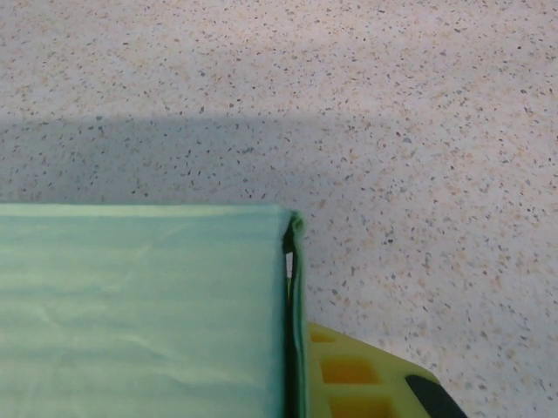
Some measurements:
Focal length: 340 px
the spot at (x=120, y=109) vs the spot at (x=472, y=298), which is further away
Answer in JSON.
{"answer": "spot at (x=120, y=109)"}
Please report the distance between the lens and the spot at (x=222, y=22). (in millimeters) Answer in JSON.
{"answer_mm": 264}
Depth of the spot at (x=400, y=303) from the viewer, in millimeters? Answer in JSON.
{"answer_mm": 180}
Range to the spot at (x=504, y=219), in millimeters? Answer in JSON.
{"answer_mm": 194}
what's the real distance the spot at (x=267, y=29) to the spot at (x=472, y=298)
(in millimeters) Answer in JSON.
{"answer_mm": 231}
What's the z-distance of the spot at (x=267, y=29) from the camera, in millimeters? Answer in JSON.
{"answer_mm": 259}
How far away from the viewer does the spot at (x=511, y=217) sit, in millimeters? Answer in JSON.
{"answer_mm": 195}
